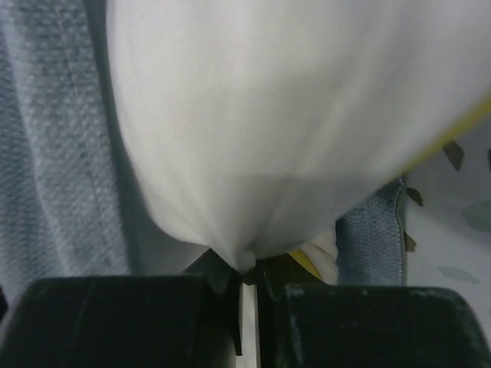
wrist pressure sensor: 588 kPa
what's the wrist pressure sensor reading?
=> the wrist pressure sensor reads 588 kPa.
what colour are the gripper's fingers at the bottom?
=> the gripper's fingers are black.
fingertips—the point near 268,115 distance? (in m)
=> 0.075m
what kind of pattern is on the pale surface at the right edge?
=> scattered leaf-like shapes
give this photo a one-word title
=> fabric
